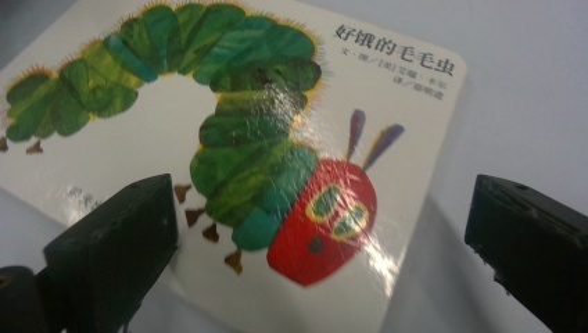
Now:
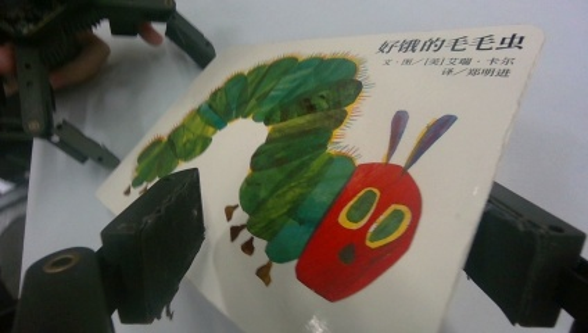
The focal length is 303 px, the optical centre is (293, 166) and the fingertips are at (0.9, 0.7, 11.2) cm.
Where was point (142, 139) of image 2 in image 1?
[9, 65]
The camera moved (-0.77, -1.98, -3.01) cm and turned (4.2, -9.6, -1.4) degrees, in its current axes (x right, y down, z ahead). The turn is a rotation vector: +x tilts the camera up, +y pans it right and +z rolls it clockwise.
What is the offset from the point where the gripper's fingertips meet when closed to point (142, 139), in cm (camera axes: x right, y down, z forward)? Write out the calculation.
Match in image 1: (9, 65)
Lens distortion: small
Without the rotation = (9, 65) rotated by (-4.2, 9.6, 1.4) degrees = (98, 95)
Shift in x = 98 - 142 = -44 px
Pixels from centre = 98 - 293 = -195 px
Depth = (focal length * move right - pixels from centre * move ahead) / shift = (303 * (-0.77) - (-195) * (-3.01)) / (-44) = (-233.31 - 586.95) / (-44) = -820.26 / (-44) = 18.6 cm
Right of the camera = (x - centre x) * depth / focal length = (142 - 293) * 18.6 / 303 = -9.3 cm
Down from the camera = (y - centre y) * depth / focal length = (139 - 166) * 18.6 / 303 = -1.7 cm
From the fingertips = (right, down, depth) - fingertips = (-9.3, -1.7, 18.6) - (0.9, 0.7, 11.2) = (-10.2, -2.4, 7.4) cm
Between the fingers? no
